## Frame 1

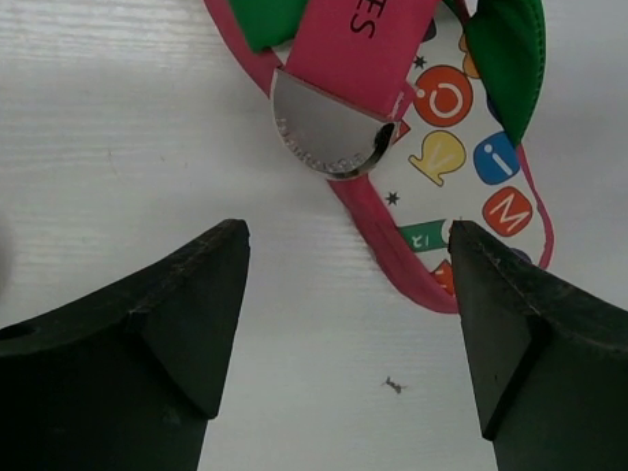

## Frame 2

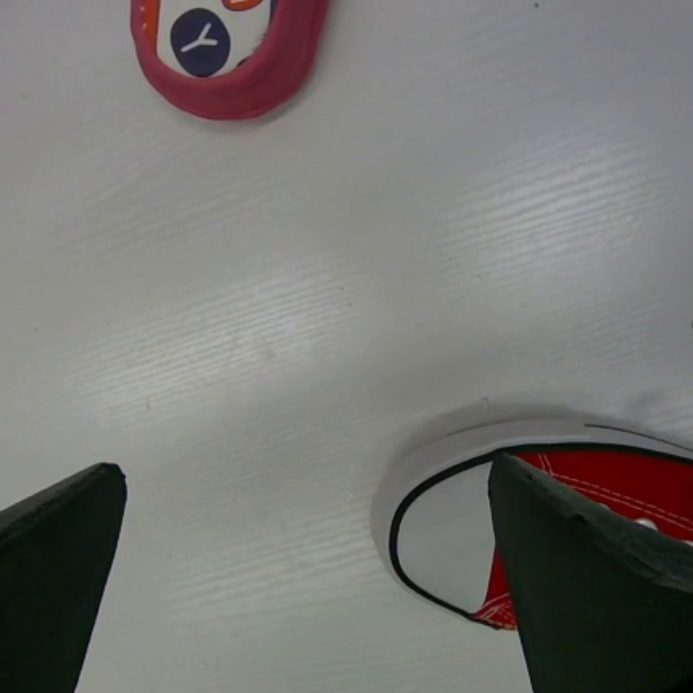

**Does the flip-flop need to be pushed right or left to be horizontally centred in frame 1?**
left

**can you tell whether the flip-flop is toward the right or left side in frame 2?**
left

